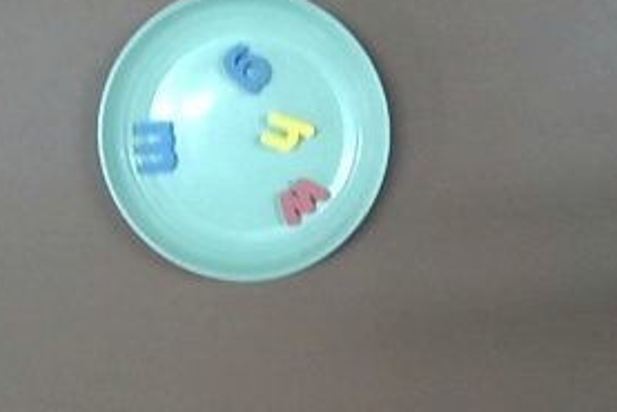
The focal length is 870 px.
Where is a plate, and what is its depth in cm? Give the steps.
Position in the image: (241, 121)
Endpoints: (99, 133), (388, 133)
Span in the image = 388 - 99 = 289 px
Physical span ≈ 19.8 cm
Depth = focal length · physical span / span in the image = 870 · 19.8 / 289 = 59.6 cm
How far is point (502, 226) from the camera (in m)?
0.623
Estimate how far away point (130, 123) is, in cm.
59.9
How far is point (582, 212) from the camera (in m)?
0.622
